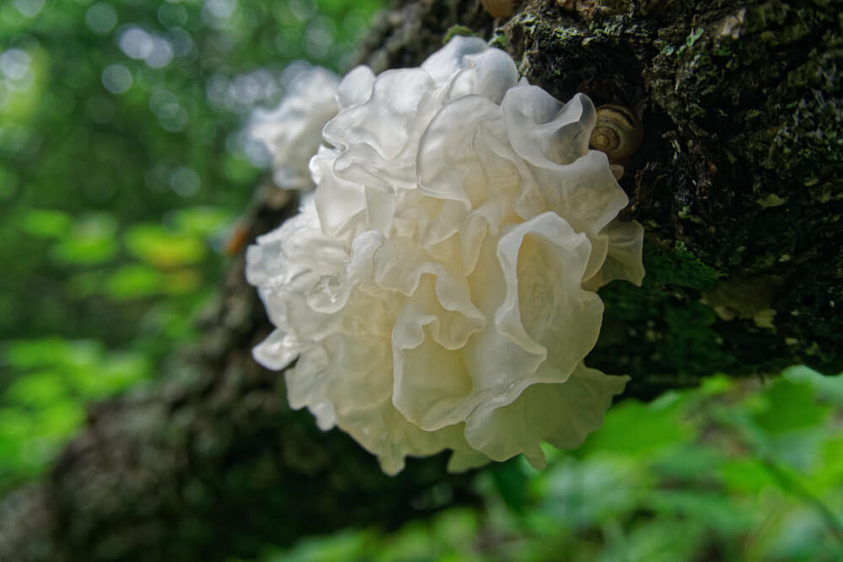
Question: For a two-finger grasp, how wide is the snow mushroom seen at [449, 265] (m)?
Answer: ~0.07 metres

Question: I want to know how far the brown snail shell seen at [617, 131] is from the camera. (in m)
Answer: ~0.14 metres

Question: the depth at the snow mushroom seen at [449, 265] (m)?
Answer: ~0.14 metres

